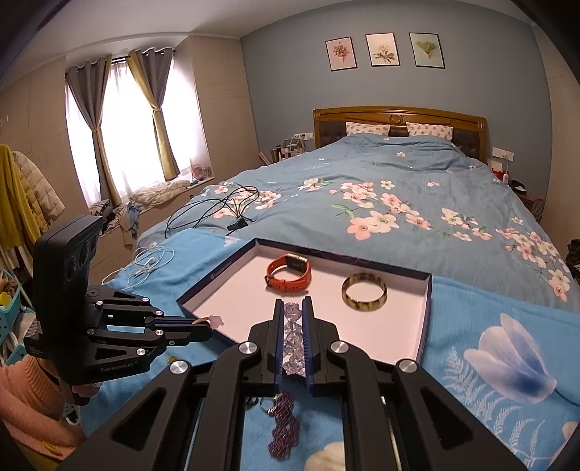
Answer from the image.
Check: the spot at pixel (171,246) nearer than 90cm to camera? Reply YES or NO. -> YES
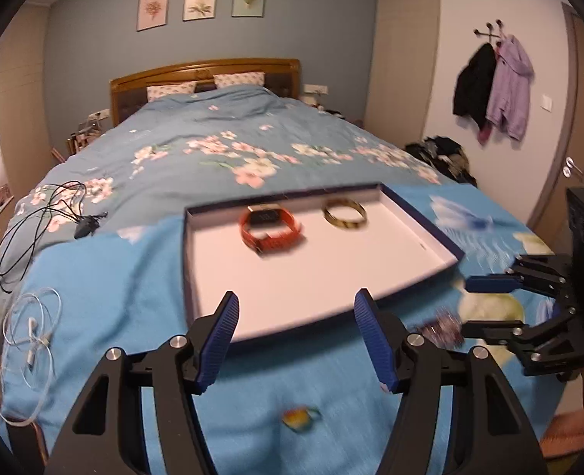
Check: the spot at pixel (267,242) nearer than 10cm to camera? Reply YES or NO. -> NO
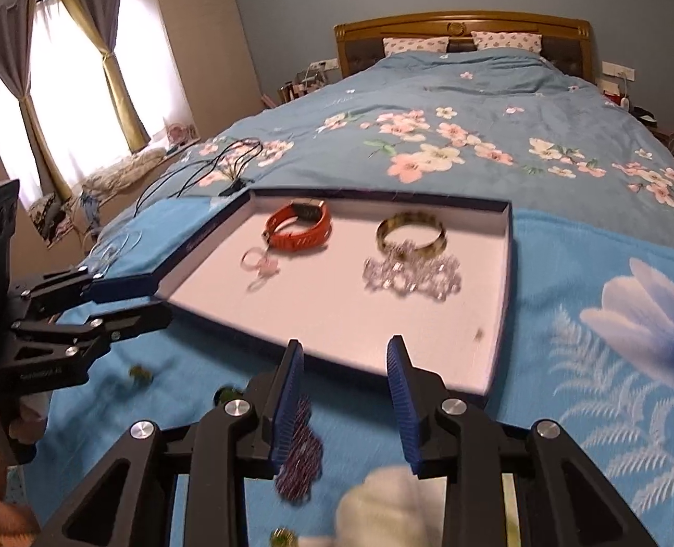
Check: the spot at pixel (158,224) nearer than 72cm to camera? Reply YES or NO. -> YES
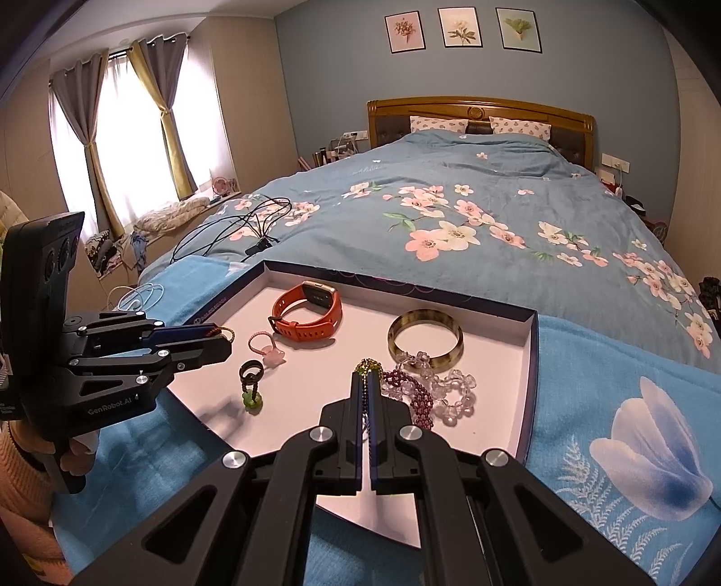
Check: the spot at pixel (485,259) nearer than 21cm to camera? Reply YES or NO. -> NO
